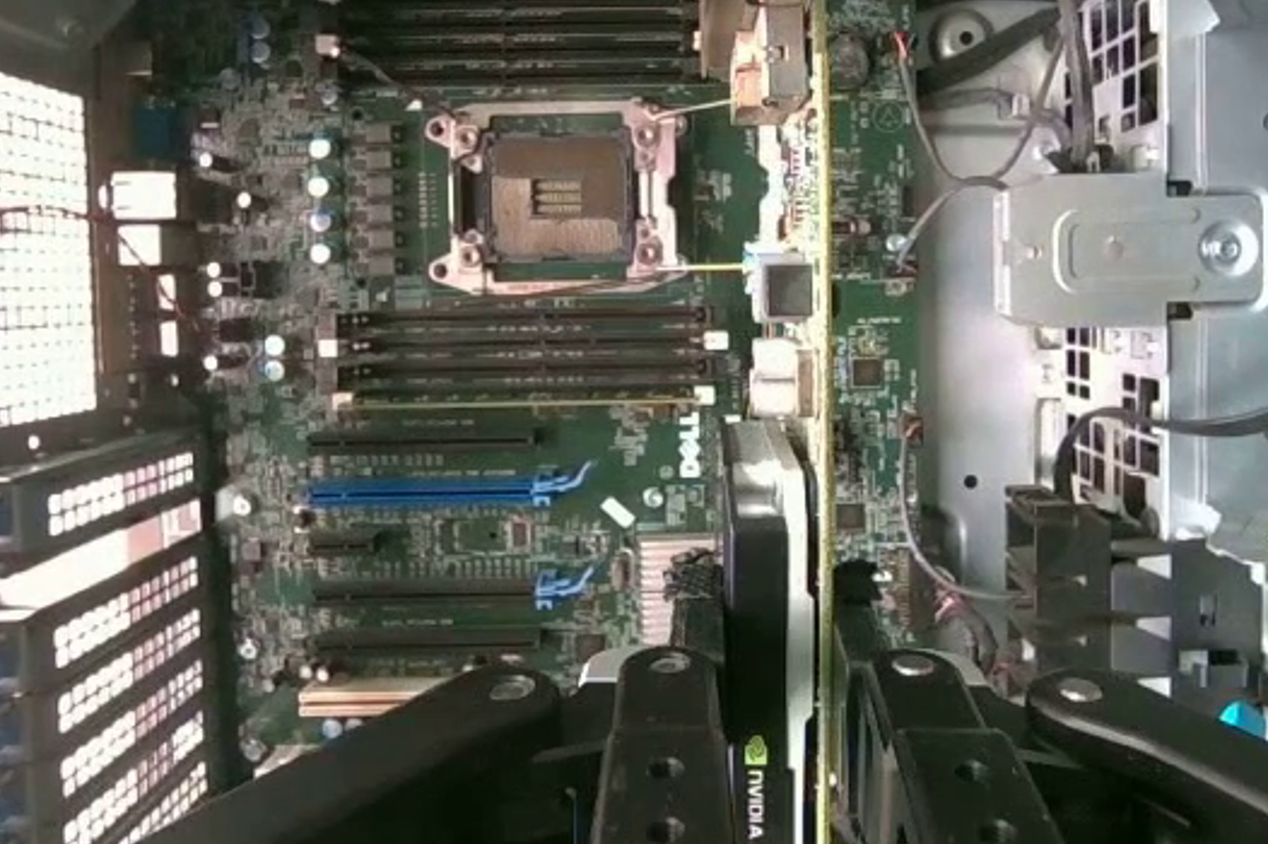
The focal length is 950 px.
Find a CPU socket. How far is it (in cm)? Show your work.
Position in the image: (560, 182)
Opposite edges: (449, 198), (668, 198)
Apparent size = 668 − 449 = 219 px
Actual size ≈ 8.7 cm
Distance = focal length × actual size ÷ apparent size = 950 × 8.7 ÷ 219 = 37.7 cm
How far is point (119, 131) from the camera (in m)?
0.354
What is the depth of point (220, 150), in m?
0.376
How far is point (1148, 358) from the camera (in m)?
0.320
